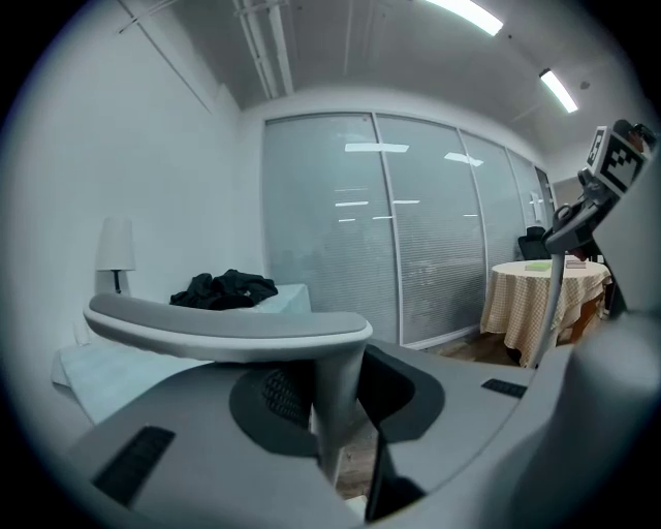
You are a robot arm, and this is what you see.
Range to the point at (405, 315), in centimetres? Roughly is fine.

The depth of the point at (405, 315) is 123 centimeters.

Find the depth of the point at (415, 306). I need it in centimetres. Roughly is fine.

In camera coordinates, the point at (415, 306) has a depth of 123 centimeters.

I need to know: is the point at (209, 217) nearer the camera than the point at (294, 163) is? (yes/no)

yes

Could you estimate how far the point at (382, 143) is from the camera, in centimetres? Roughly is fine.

The point at (382, 143) lies at roughly 117 centimeters from the camera.

